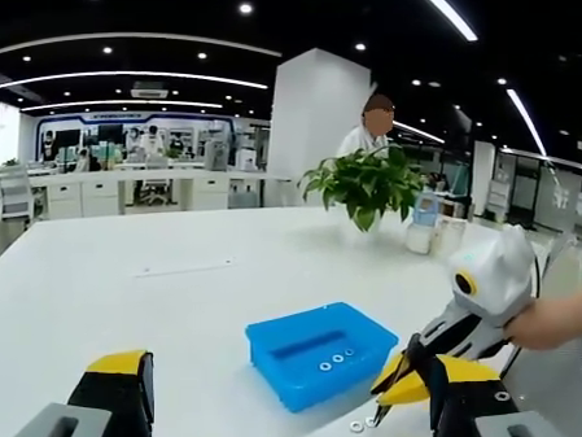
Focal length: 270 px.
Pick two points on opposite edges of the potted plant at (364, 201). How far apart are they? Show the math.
Actual size ≈ 24.3 cm
Opposite edges: (352, 153), (371, 228)
Size in pixels = sqrt((371 - 352)^2 + (228 - 153)^2) = 77 px
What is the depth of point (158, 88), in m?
4.654
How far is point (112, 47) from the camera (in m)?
2.747
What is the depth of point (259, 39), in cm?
307.1
